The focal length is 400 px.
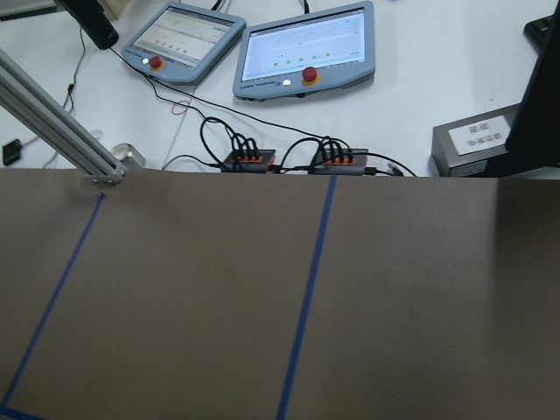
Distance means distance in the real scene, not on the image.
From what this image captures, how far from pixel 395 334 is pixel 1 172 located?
31.79 inches

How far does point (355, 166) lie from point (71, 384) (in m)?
0.529

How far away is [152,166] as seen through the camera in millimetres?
846

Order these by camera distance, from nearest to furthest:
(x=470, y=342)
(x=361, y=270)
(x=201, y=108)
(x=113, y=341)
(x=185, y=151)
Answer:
(x=470, y=342) → (x=361, y=270) → (x=113, y=341) → (x=185, y=151) → (x=201, y=108)

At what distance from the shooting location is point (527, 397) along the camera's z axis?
0.408 metres

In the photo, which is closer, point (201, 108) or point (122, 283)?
point (122, 283)

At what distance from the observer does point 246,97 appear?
858 millimetres

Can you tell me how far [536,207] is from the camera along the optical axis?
1.630 feet

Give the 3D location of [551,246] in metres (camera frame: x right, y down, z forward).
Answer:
(0.318, 0.044, 0.471)

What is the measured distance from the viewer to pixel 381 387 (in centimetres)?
44.7

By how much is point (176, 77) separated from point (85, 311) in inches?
22.56

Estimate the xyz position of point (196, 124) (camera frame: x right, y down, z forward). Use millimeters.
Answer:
(-181, -181, 873)

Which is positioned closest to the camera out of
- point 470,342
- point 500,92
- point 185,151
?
point 470,342

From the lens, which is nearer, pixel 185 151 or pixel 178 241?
pixel 178 241

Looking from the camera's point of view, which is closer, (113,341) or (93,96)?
(113,341)

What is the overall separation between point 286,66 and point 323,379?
639 mm

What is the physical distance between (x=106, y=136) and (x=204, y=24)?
376 mm

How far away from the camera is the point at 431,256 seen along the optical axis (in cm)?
50.2

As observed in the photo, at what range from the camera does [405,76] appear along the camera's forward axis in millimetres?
786

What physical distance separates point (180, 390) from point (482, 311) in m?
0.374

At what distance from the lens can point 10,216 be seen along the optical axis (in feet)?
2.428

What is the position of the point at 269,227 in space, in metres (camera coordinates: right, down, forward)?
(-0.015, 0.027, 0.585)

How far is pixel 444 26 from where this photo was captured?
2.697 feet
